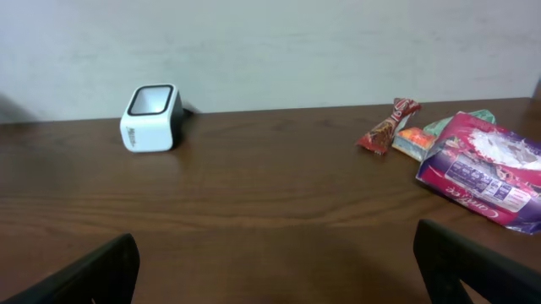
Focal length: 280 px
To line up with the purple-red packet near <482, 164>, the gripper must shift right.
Counting only the direction the gripper points, the purple-red packet near <482, 164> is ahead of the jaw tips by 19.5 centimeters.
